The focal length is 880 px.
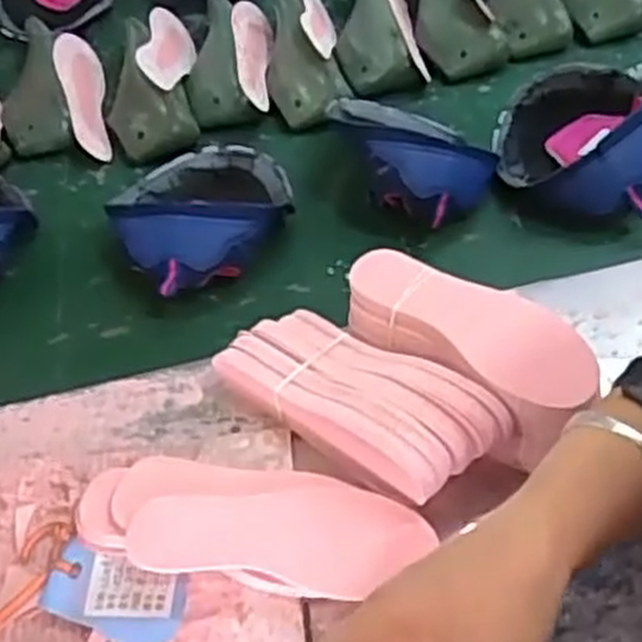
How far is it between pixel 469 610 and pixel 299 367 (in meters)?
0.289

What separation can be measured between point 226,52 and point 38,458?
0.497 m

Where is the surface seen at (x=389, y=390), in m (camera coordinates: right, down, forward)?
(0.046, 0.045, 0.591)

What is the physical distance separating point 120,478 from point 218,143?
1.287ft

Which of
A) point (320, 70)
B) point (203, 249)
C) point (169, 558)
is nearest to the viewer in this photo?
point (169, 558)

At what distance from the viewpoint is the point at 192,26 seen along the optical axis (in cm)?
106.3

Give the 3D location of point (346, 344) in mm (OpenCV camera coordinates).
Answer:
(19, 15, 637)

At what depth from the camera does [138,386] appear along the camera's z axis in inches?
27.74

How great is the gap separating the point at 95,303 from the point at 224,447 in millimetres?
219

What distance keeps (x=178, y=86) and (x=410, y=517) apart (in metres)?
0.560

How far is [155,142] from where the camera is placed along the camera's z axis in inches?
35.04

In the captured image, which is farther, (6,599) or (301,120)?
(301,120)

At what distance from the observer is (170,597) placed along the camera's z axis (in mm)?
587

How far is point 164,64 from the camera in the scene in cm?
92.6

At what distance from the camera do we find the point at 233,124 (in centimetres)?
90.7

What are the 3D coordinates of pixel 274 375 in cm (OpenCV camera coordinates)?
(-3.2, 3.7, 63.1)

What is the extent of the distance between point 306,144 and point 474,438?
43.6cm

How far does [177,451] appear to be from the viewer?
66.2cm

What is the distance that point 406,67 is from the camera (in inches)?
36.19

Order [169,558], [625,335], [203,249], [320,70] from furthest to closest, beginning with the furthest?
1. [320,70]
2. [203,249]
3. [625,335]
4. [169,558]

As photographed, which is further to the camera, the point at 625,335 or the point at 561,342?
the point at 625,335

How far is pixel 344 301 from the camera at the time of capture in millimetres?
776

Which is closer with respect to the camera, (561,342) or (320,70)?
(561,342)
